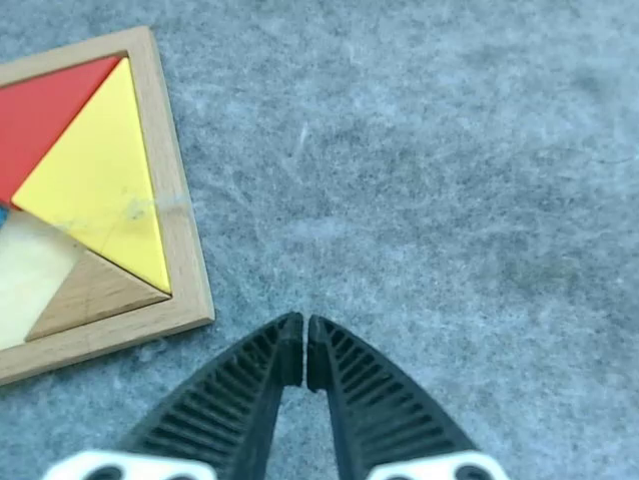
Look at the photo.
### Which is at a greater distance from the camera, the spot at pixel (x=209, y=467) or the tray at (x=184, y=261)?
tray at (x=184, y=261)

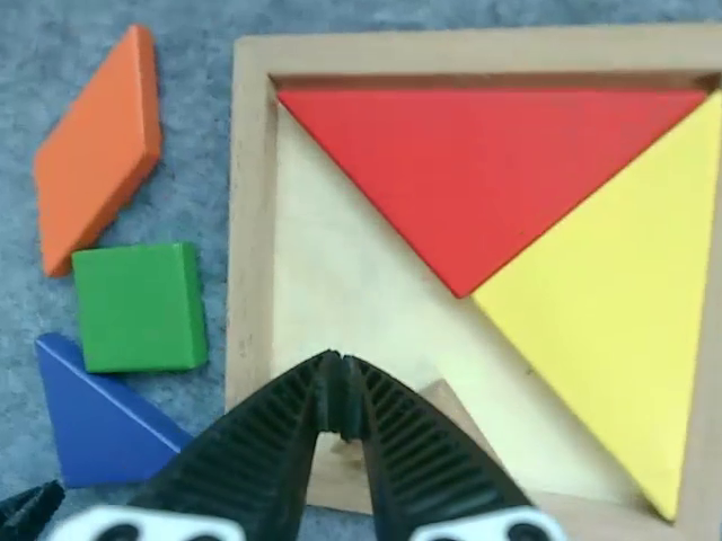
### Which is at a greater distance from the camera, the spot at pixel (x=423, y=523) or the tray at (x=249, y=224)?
tray at (x=249, y=224)

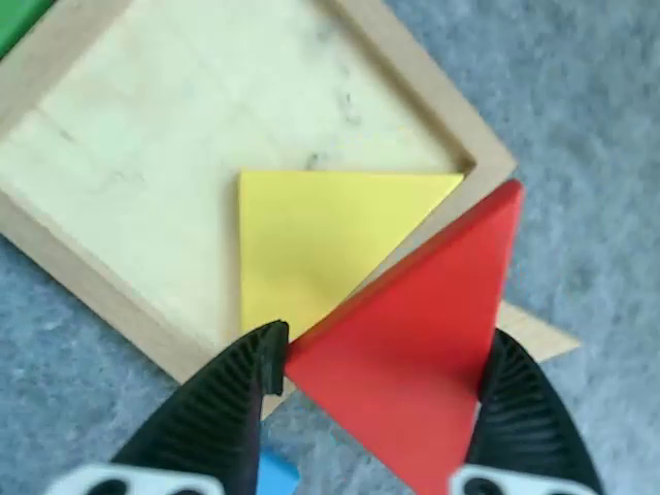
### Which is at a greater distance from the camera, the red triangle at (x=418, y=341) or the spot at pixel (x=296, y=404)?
spot at pixel (x=296, y=404)

